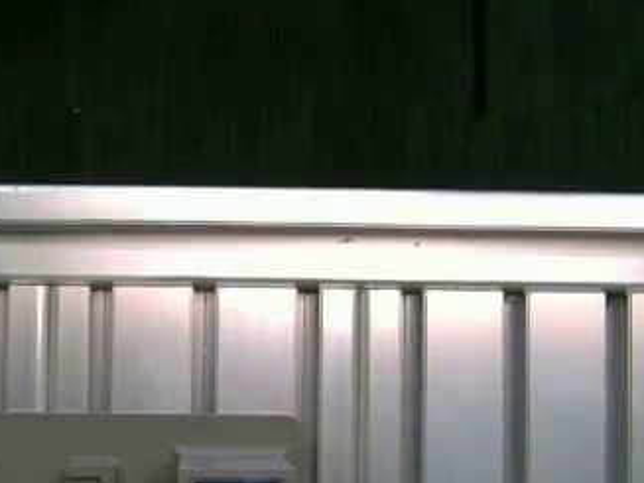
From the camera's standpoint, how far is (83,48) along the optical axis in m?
1.10

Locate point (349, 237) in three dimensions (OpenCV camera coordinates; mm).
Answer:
(10, -1, 308)

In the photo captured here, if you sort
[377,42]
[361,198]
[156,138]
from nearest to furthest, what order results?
[361,198], [156,138], [377,42]

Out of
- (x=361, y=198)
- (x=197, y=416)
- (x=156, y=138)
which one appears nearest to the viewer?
(x=197, y=416)

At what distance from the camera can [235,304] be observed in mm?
296

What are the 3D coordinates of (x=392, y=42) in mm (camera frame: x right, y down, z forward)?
(96, -279, 1171)

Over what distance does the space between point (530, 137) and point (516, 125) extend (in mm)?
26

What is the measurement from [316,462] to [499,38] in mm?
1012

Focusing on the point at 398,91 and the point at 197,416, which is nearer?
the point at 197,416

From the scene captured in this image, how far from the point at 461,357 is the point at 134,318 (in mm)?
126

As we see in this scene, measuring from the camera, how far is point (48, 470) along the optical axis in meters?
0.27

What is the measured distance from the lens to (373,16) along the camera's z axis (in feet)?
3.85

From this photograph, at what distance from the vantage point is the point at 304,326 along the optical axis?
0.988 ft

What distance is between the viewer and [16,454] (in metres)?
0.27

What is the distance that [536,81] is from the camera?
120.0cm

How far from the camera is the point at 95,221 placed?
0.958 ft

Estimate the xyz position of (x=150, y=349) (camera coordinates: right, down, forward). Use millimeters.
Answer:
(-65, 41, 289)

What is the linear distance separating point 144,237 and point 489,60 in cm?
98.0

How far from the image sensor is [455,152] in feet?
3.81

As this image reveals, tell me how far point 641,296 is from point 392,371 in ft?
0.33

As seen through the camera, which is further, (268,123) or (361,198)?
(268,123)

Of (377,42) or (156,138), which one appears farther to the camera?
(377,42)

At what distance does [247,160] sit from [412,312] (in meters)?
0.83
